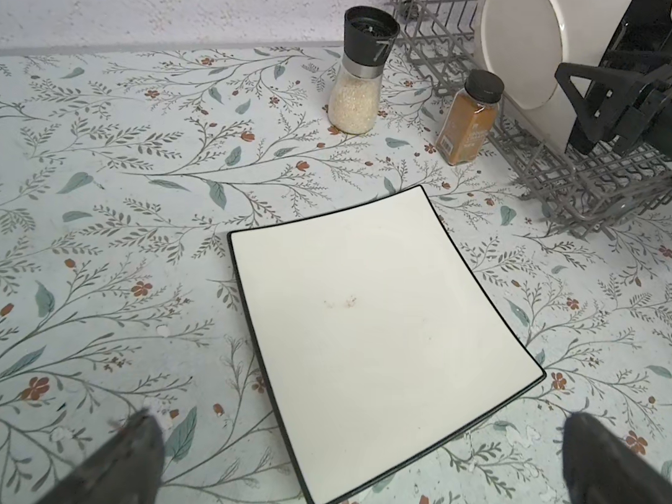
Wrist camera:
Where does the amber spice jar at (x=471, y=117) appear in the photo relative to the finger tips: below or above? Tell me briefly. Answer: In the photo, the amber spice jar at (x=471, y=117) is above the finger tips.
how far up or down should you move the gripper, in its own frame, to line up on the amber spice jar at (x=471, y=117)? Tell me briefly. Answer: Move the gripper 4.7 centimetres down.
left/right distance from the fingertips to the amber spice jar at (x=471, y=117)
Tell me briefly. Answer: My estimate is 12.5 centimetres right.
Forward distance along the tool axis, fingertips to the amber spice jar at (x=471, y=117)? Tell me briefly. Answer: Around 40.6 centimetres to go.
